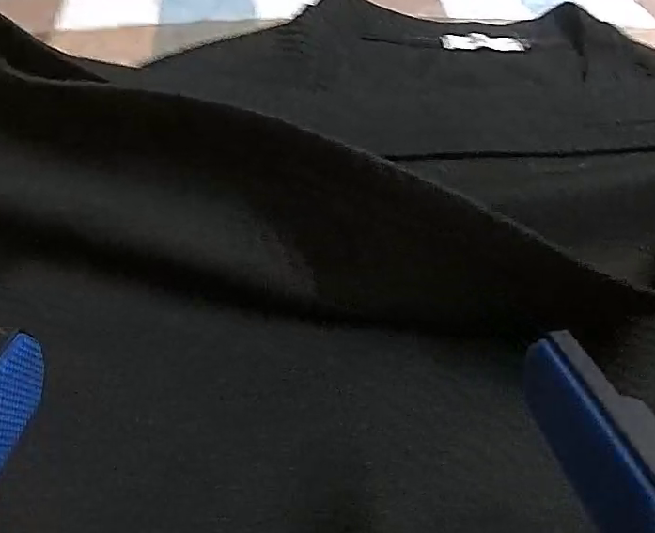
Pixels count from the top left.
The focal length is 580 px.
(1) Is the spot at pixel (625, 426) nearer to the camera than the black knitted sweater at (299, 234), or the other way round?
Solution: The spot at pixel (625, 426)
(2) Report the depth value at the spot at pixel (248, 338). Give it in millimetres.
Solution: Approximately 231 mm
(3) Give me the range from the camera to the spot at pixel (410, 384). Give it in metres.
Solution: Approximately 0.227 m
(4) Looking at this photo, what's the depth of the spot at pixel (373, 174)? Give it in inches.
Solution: Approximately 8.4 in
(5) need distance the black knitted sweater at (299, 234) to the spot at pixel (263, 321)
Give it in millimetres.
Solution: Approximately 39 mm
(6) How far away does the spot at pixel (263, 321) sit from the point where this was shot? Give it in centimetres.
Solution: Approximately 23.5 cm
